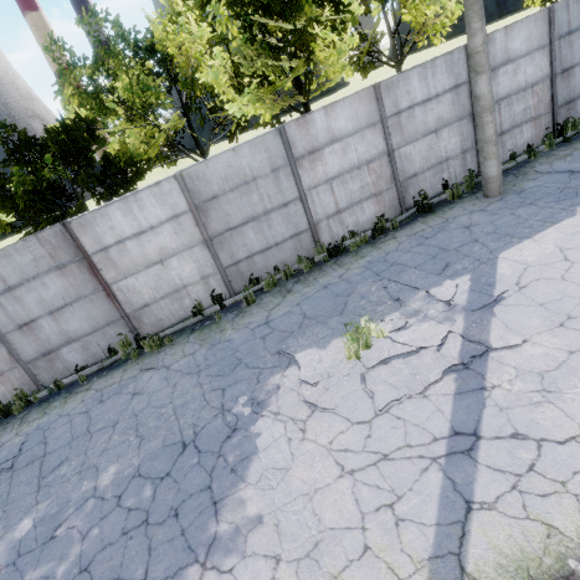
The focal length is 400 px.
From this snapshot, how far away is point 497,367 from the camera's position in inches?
240

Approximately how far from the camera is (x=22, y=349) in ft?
32.3

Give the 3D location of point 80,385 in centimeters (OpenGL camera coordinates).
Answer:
(-547, -249, -988)

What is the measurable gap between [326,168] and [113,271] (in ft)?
20.8

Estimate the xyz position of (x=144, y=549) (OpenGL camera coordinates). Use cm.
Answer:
(-201, -356, -521)

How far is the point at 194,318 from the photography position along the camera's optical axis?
10740mm

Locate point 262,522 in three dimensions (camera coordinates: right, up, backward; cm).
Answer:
(-37, -302, -505)

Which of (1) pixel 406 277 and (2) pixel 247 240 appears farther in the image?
(2) pixel 247 240

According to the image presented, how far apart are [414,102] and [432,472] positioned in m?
10.1

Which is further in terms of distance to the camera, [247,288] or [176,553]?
[247,288]

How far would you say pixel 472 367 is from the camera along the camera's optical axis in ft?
20.5

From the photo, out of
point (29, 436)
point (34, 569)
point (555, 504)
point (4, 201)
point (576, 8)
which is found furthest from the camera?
point (576, 8)

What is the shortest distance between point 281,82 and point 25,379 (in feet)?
34.6

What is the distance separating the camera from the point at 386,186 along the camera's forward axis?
12.1 meters

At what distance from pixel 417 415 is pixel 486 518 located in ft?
5.29

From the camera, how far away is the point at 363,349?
293 inches

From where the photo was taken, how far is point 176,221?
10070 millimetres

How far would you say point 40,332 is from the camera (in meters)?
9.88

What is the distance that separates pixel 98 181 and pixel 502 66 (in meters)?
12.8

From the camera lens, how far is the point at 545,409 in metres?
5.25

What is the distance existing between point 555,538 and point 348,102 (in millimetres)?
10135

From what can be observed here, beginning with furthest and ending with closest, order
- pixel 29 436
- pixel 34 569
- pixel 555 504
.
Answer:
pixel 29 436
pixel 34 569
pixel 555 504
